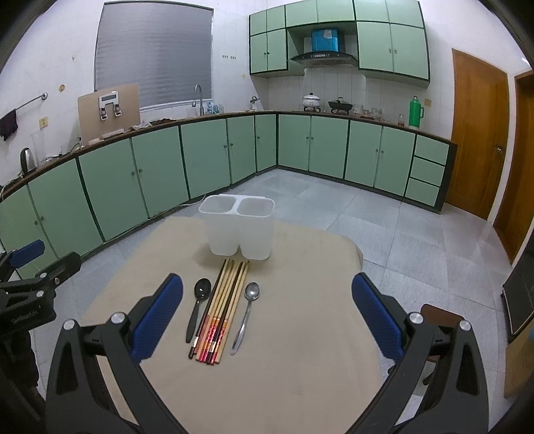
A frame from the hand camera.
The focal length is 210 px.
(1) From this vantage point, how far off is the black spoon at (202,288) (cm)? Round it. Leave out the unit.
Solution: 36
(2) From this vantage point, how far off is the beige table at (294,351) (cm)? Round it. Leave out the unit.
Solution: 27
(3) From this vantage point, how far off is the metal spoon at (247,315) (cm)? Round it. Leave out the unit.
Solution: 33
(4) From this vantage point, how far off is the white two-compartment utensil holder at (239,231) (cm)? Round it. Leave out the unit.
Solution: 42
